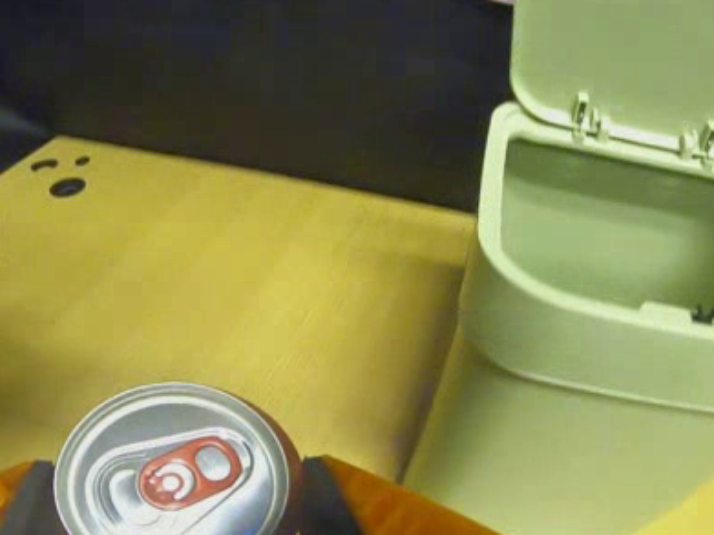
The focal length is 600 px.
closer to camera (the pop can located at (176, 486) vs the garbage bin located at (638, 336)): the pop can
the wooden desktop located at (172, 282) distance from viewpoint: 606 mm
3D distance between the garbage bin located at (638, 336) and the wooden desktop located at (172, 282): 506 mm
est. distance the pop can located at (176, 486) to pixel (660, 119): 350 mm
d(pixel (92, 282), pixel (610, 263)): 519 mm
pixel (634, 94) to pixel (214, 10) straight line: 434 mm
more distant of pixel (634, 94) / pixel (366, 285): pixel (366, 285)
depth to pixel (660, 119): 327 mm
